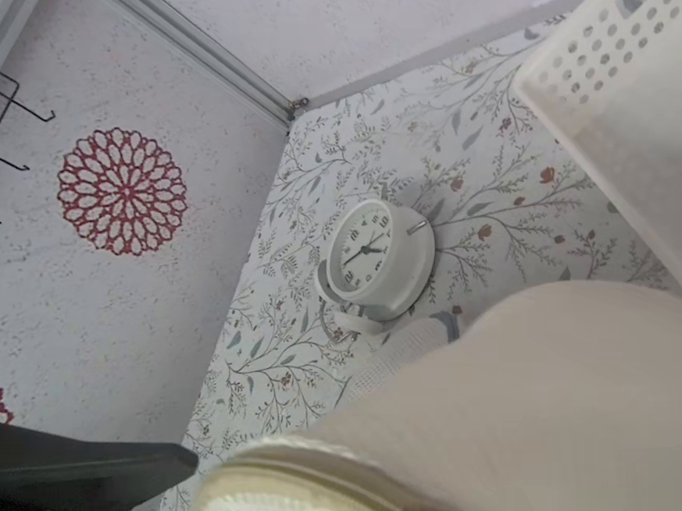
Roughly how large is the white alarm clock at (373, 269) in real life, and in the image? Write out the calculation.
Actual size: about 12.6 cm
Opposite edges: (345, 327), (405, 207)
Size in the image = sqrt((405 - 345)^2 + (327 - 207)^2) = 134 px
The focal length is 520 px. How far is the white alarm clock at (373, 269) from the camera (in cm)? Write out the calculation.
Distance = focal length * actual size / size in the image = 520 * 12.6 / 134 = 48.9 cm
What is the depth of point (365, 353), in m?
0.545
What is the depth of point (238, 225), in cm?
88.3
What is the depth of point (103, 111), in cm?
73.6
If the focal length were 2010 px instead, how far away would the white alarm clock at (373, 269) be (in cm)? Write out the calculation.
Distance = focal length * actual size / size in the image = 2010 * 12.6 / 134 = 189.0 cm
